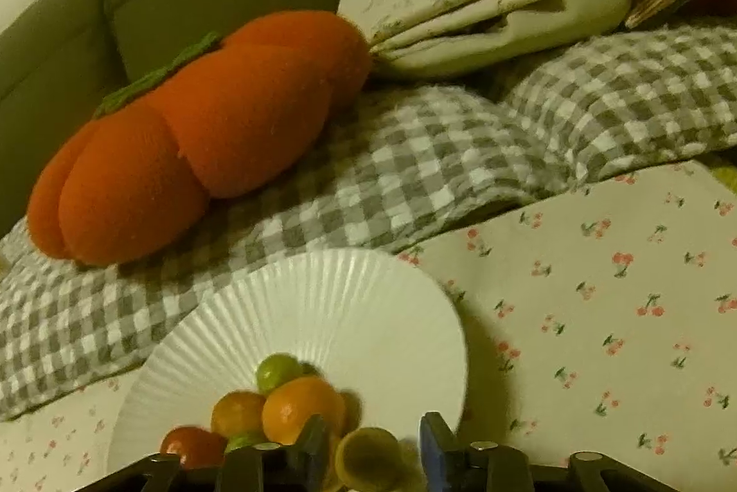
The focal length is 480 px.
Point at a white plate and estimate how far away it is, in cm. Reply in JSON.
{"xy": [358, 314], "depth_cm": 27.3}
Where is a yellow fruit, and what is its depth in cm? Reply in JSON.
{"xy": [304, 398], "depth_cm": 22.4}
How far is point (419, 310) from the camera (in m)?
0.241
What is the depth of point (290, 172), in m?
0.368
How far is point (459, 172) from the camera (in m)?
0.311
